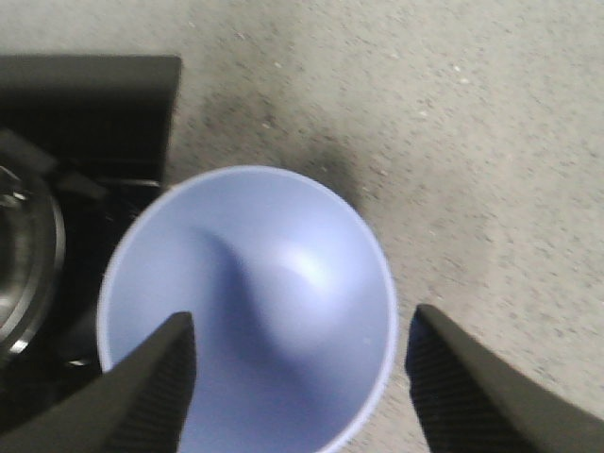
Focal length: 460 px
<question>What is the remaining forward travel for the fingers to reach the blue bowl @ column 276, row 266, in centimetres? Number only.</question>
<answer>16.3</answer>
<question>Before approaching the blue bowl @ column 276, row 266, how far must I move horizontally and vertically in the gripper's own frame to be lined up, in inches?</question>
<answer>0.7 to the left and 2.4 down</answer>
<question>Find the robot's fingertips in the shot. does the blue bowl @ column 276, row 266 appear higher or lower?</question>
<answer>higher</answer>
